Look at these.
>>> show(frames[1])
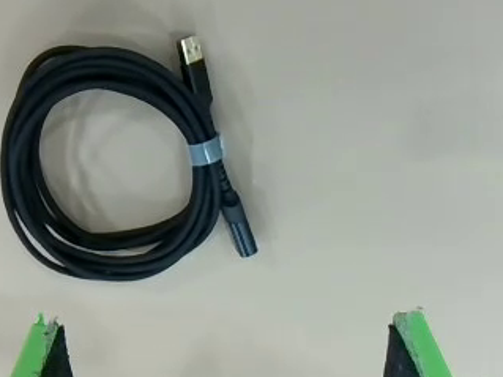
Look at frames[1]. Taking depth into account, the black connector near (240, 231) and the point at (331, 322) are 3.2 inches apart.
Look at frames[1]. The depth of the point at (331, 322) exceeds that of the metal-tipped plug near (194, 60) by 2.2 inches.
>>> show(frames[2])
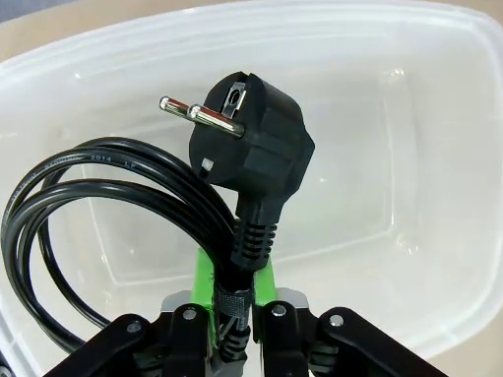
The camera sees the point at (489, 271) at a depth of 8.3 inches.
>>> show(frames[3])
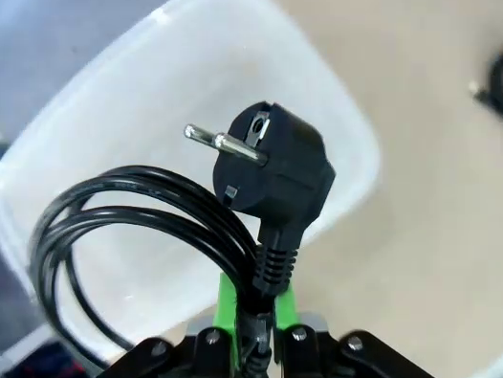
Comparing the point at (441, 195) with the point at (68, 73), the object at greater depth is the point at (68, 73).
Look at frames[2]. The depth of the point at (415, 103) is 10.2 inches.
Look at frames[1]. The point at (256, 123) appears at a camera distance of 11.1 inches.
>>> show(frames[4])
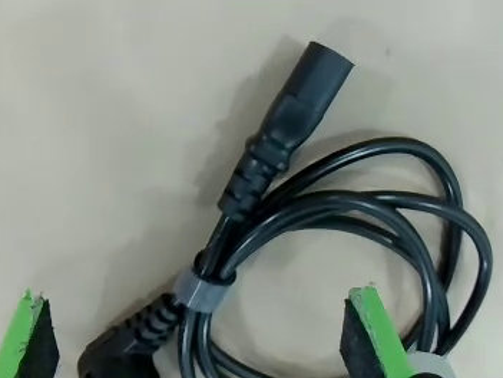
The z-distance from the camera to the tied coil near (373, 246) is 7.9 inches.
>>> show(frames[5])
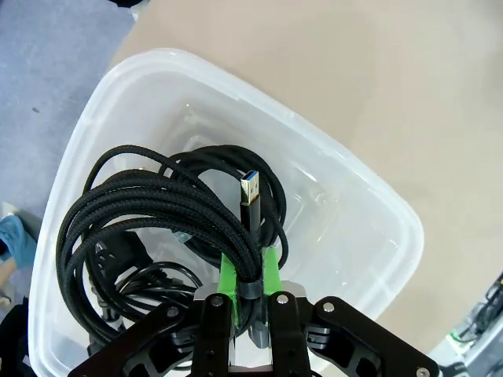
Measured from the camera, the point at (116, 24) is 36.4 inches away.
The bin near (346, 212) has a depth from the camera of 10.7 inches.
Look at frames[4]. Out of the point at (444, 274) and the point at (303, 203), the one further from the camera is the point at (444, 274).
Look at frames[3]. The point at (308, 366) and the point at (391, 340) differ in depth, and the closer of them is the point at (308, 366).
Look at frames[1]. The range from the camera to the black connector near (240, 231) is 11.4 inches.
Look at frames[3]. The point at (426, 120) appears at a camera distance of 13.7 inches.
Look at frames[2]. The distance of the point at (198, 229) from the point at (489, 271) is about 8.2 inches.
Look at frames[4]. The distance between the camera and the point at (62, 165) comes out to 7.4 inches.
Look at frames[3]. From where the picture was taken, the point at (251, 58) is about 13.2 inches away.
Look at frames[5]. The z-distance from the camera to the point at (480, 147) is 10.1 inches.
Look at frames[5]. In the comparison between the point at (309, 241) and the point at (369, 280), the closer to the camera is the point at (369, 280).
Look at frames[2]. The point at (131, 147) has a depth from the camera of 5.0 inches.
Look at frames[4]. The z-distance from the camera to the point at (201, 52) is 6.9 inches.
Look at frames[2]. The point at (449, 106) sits 8.8 inches from the camera.
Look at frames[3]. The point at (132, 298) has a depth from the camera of 14.6 inches.
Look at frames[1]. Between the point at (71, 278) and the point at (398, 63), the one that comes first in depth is the point at (398, 63).
